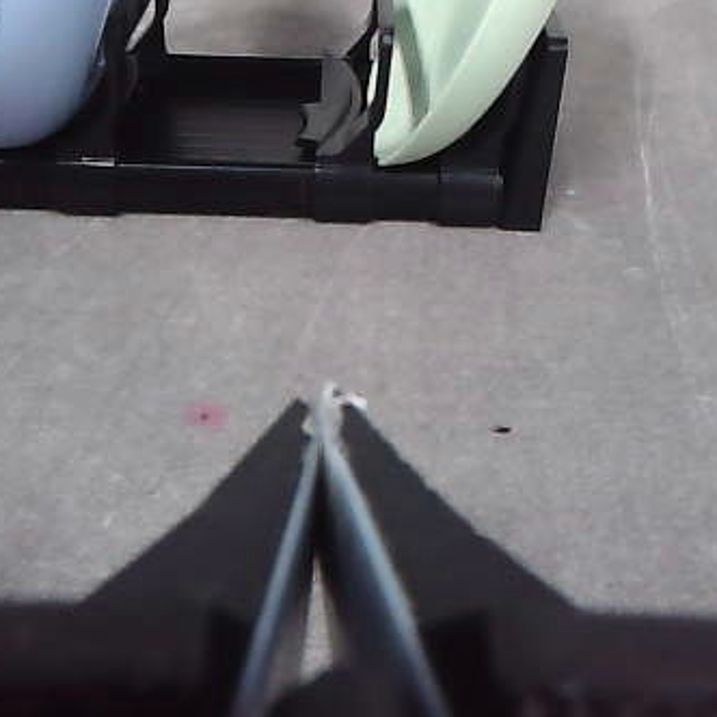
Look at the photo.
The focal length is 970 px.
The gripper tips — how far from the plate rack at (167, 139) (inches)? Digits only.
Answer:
12.4
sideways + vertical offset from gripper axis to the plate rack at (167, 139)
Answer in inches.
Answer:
2.9 left, 1.8 down
